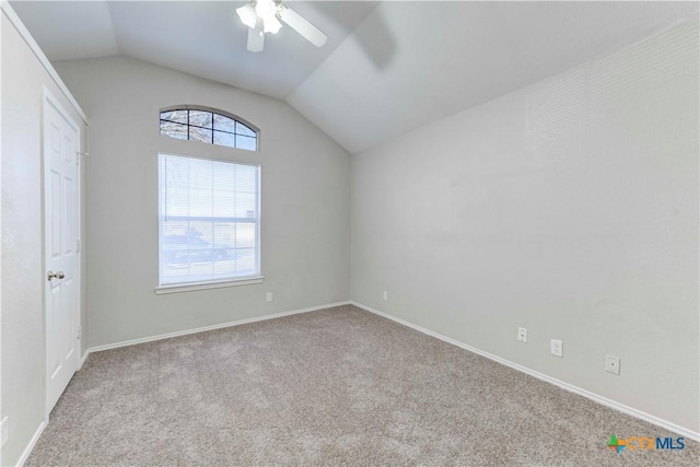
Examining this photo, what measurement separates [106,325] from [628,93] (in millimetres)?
4619

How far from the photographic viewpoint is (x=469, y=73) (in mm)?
2574

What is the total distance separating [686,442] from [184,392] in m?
3.12

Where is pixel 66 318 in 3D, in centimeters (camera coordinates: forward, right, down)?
(223, -208, 63)

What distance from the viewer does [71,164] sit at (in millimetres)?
2332

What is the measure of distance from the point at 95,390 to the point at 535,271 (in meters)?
3.44

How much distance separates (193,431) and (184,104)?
10.3ft

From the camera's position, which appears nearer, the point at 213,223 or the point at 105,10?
the point at 105,10

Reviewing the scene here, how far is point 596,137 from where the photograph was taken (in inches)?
82.4

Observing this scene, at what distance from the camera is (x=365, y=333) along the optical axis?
11.2ft

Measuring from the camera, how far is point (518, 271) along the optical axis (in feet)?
8.42

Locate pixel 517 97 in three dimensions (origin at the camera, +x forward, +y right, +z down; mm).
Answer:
(2543, 1405, -1135)

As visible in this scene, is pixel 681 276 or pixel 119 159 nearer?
pixel 681 276

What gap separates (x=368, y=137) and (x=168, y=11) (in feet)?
7.85

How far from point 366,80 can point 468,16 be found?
116cm

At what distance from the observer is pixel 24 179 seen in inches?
61.9

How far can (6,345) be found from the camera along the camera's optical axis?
4.54 feet

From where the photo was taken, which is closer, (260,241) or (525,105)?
(525,105)

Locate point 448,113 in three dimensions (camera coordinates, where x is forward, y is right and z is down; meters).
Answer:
(3.11, 1.01, -1.23)

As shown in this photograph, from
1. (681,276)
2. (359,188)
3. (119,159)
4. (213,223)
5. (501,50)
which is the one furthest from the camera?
(359,188)

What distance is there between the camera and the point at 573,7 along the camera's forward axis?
6.15 feet

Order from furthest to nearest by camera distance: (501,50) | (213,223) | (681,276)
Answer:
(213,223) > (501,50) > (681,276)

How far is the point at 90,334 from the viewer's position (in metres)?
2.86
